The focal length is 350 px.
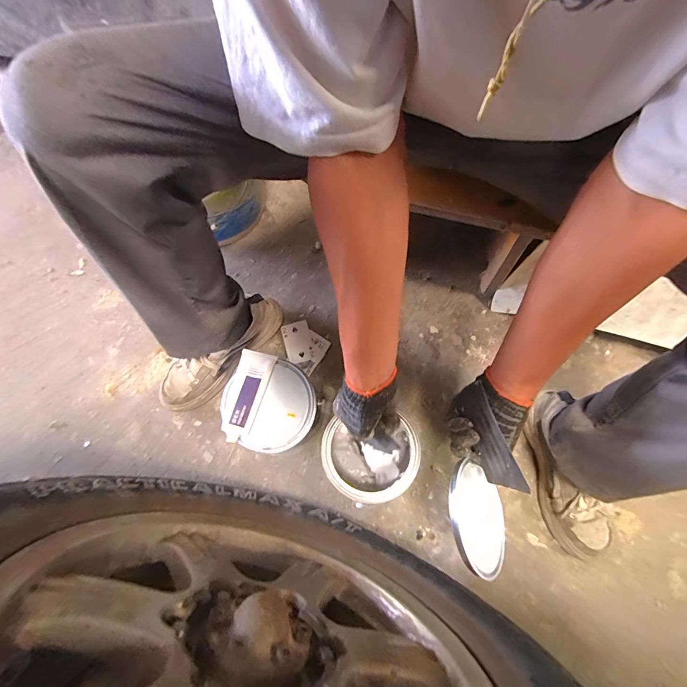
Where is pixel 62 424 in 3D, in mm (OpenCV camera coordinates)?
(-555, 160, 685)

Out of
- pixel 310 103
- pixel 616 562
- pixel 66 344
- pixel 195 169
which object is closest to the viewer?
pixel 310 103

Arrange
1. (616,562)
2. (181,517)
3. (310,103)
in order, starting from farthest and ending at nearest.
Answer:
(616,562)
(181,517)
(310,103)

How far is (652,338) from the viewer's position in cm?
61.2

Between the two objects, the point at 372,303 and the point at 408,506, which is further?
the point at 408,506

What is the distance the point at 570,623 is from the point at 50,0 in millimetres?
1449

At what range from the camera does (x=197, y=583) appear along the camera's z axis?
353 mm

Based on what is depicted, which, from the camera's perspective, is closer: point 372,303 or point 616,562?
point 372,303

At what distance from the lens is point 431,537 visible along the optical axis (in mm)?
633

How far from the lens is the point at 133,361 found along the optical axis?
732 mm

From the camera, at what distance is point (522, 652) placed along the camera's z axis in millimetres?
351

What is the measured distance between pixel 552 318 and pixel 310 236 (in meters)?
0.577

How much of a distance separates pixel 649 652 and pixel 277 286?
0.918 meters

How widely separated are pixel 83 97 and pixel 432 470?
0.695 meters

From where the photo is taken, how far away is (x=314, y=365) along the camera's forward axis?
0.722m

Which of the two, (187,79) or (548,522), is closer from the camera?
(187,79)

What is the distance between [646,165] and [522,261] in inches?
15.84

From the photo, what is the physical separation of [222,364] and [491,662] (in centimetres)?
56.6

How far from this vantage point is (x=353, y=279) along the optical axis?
34.8 cm

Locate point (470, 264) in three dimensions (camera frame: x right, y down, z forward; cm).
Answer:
(27.3, -17.0, 75.7)

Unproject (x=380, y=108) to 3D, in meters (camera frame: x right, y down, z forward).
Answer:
(0.027, -0.172, 0.258)

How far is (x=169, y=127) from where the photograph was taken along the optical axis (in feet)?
0.965

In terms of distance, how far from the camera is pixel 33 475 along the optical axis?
64.7 cm
